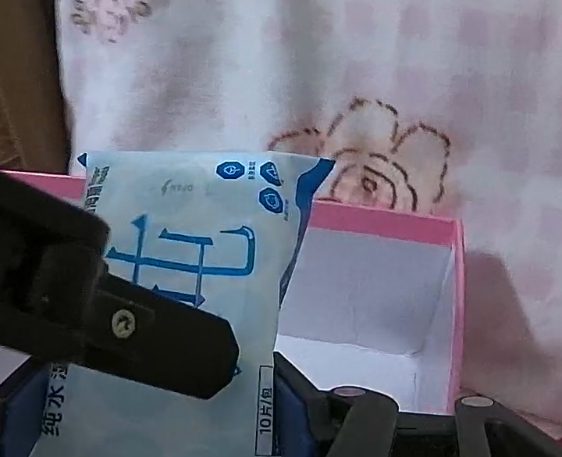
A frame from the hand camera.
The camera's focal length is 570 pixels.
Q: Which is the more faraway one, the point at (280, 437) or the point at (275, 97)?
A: the point at (275, 97)
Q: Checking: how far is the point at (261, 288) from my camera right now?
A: ~0.137 m
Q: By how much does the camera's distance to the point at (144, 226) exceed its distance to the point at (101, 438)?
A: ~0.029 m
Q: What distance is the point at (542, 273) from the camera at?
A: ~0.269 m
